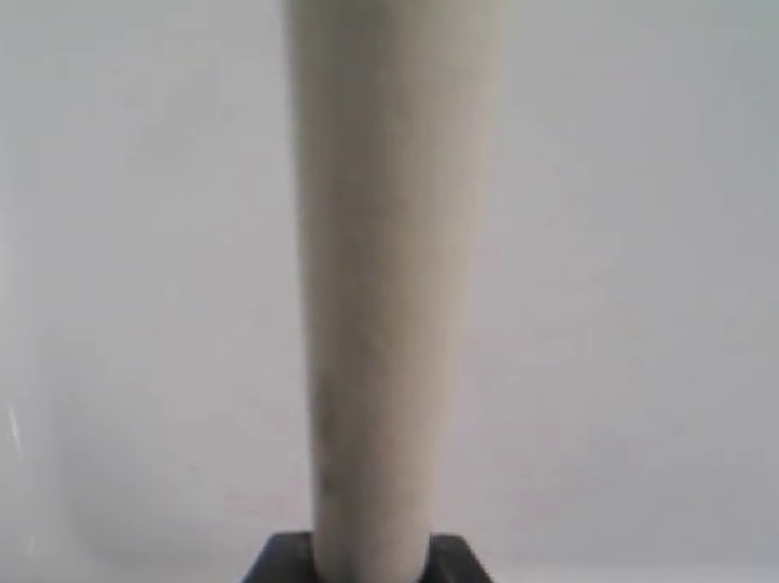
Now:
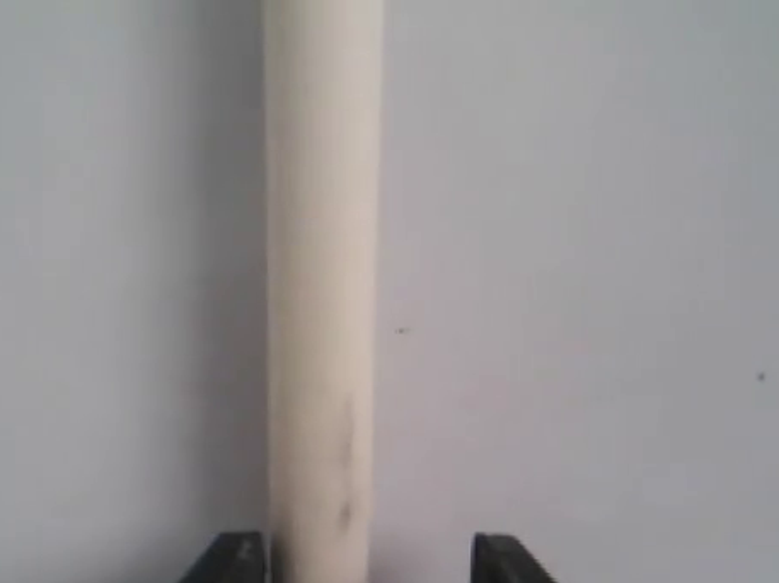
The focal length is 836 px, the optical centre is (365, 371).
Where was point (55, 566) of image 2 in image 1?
[160, 389]
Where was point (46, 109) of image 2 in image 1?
out of view
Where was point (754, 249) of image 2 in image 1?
out of view
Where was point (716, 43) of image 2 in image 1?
out of view
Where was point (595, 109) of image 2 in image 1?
out of view
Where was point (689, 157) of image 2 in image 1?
out of view
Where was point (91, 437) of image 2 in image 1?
[195, 259]
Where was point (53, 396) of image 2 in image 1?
[160, 219]
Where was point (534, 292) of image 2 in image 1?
[613, 102]
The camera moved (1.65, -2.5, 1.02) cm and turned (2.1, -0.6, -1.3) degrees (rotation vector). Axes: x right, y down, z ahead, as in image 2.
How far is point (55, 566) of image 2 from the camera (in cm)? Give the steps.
Match in image 1: (160, 389)
Lens distortion: small
With the camera's turn undone = (160, 389) rotated by (-2.1, 0.6, 1.3) degrees = (168, 415)
Shift in y = 415 - 566 = -151 px
Pixels from centre = 415 - 371 = 44 px
Depth = (focal length * move down - pixels from centre * move ahead) / shift = (836 * (-2.5) - 44 * 1.02) / (-151) = (-2090 - 44.88) / (-151) = -2134.88 / (-151) = 14.1 cm
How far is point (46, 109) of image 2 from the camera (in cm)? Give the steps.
Match in image 1: out of view, so can't triangulate
Depth ≈ 11.7 cm
